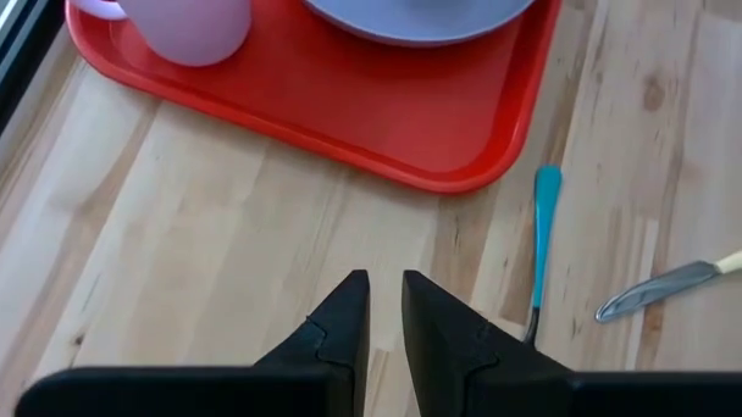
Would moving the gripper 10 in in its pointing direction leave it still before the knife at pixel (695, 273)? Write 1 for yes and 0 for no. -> 0
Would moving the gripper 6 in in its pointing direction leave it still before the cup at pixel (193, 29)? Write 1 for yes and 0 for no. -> 1
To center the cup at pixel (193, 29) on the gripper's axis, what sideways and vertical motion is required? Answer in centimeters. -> Move the gripper 11.4 cm left and 8.6 cm up.
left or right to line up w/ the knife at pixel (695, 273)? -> Easy: right.
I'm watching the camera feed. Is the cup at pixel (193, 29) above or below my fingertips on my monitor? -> In the photo, the cup at pixel (193, 29) is above the fingertips.
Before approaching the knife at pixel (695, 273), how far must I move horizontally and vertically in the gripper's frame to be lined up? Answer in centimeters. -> It's 25.2 cm right and 8.4 cm down.
